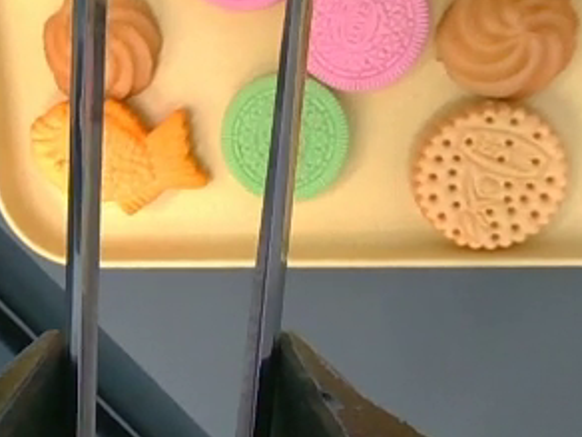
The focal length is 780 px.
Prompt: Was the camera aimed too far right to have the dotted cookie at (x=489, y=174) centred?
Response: No.

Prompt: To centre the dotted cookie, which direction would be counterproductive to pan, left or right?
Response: Left.

